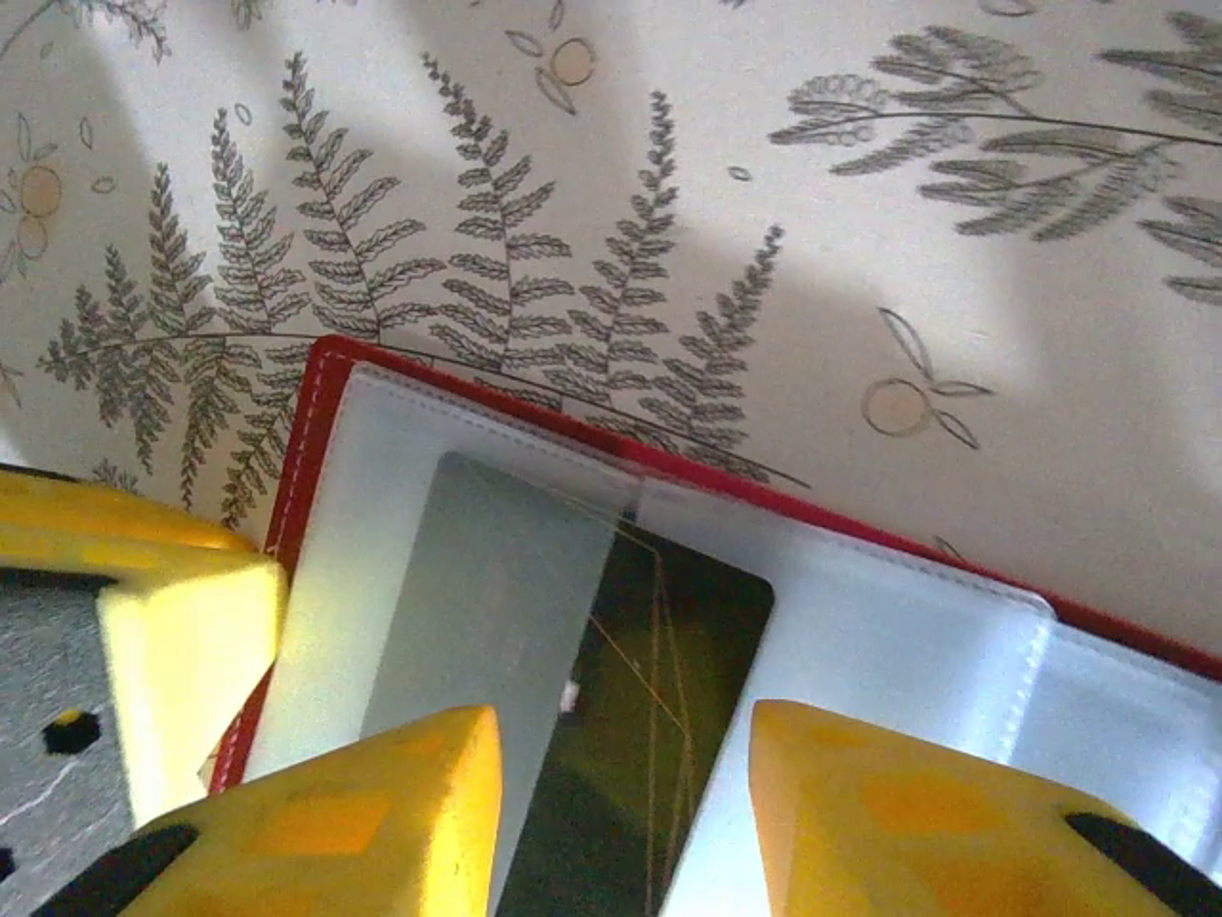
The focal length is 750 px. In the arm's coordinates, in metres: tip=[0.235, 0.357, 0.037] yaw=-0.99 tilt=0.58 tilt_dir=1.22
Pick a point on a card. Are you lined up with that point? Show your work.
Card: at (669, 631)
Spot straight below the gripper: (659, 708)
Gap right in the picture ≈ 0.001 m
Gap up in the picture ≈ 0.011 m
Picture right, in the arm's axes = (cos(yaw), sin(yaw)) = (cos(-0.99), sin(-0.99)) = (0.549, -0.836)
Picture up, in the arm's axes = (-sin(yaw), cos(yaw)) = (0.836, 0.549)
Move = gap right × picture right + gap up × picture up = 0.001 × (0.549, -0.836) + 0.011 × (0.836, 0.549) = (0.010, 0.005) m
Target = tip + move = (0.235, 0.357) + (0.010, 0.005) = (0.245, 0.362) m
Distance to move = √(0.010² + 0.005²) = 0.011 m
Lined up (within 0.02 m)? 0.011 < 0.02, so yes
